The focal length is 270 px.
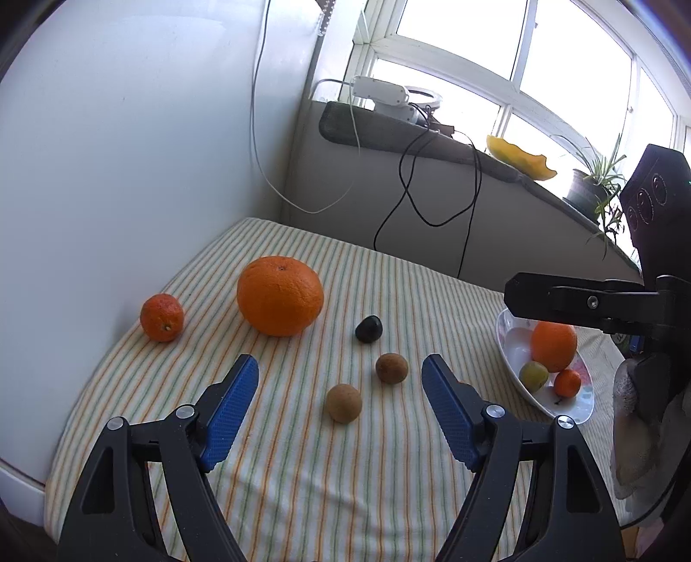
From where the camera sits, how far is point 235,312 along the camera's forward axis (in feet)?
0.732

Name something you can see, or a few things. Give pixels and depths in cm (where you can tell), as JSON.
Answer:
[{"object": "small mandarin", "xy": [567, 383]}, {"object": "cloth", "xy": [302, 476], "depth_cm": 12.9}, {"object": "yellow-green fruit", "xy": [534, 376], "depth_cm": 20.2}]

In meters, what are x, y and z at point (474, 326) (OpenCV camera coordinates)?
(0.159, 0.047, 0.285)

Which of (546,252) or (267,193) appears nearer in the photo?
(267,193)

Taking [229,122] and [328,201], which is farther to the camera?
[328,201]

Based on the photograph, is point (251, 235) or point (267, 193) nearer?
point (251, 235)

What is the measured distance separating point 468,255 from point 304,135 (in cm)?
42.6

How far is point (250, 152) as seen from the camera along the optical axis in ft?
1.023

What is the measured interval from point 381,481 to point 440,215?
1.581 feet

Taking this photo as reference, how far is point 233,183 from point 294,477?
319mm

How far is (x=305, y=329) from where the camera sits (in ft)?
0.754

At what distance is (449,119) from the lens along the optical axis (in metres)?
0.972

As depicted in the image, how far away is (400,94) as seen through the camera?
40.0 cm

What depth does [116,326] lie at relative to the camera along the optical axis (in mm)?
157

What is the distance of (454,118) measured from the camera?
96.0cm

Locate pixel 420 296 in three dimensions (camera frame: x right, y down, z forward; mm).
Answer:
(94, 11, 302)

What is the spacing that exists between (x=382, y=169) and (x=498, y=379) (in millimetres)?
402

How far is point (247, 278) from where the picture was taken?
0.196 m
